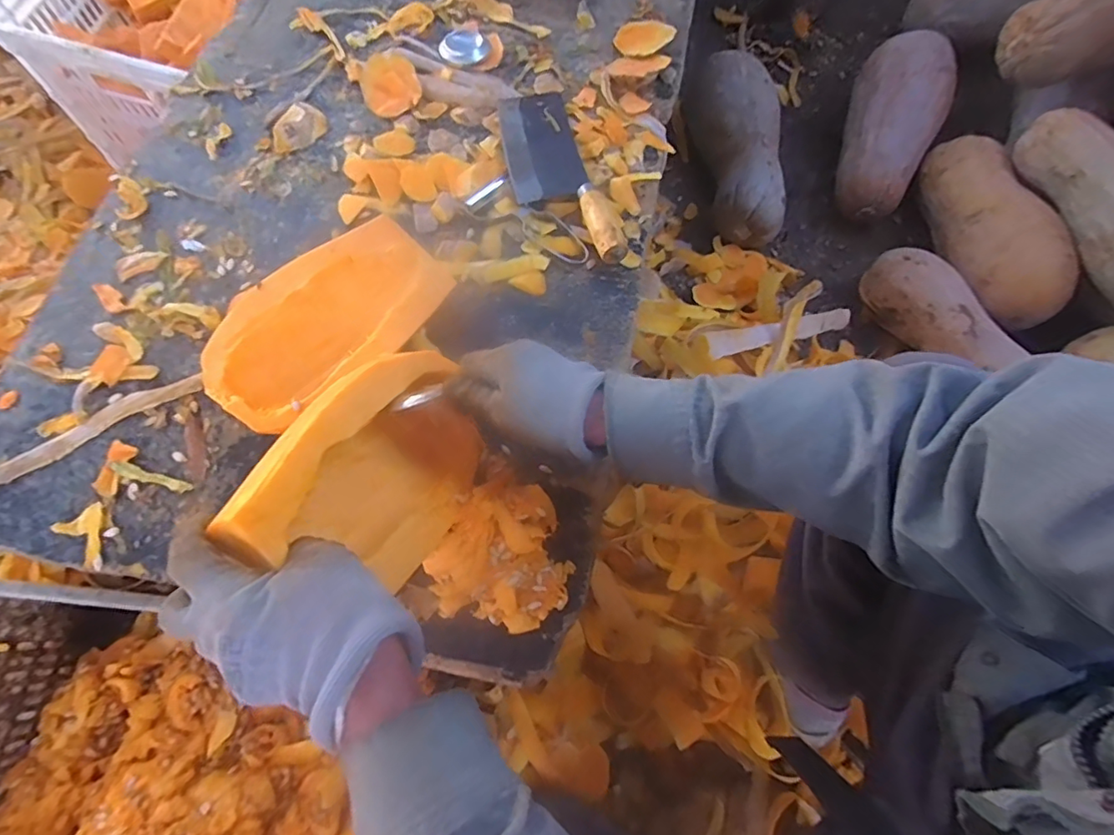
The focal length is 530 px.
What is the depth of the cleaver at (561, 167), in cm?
60.1
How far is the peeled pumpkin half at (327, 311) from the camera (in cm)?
50.7
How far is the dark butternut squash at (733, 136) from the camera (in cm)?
93.5
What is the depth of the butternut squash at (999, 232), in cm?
88.3
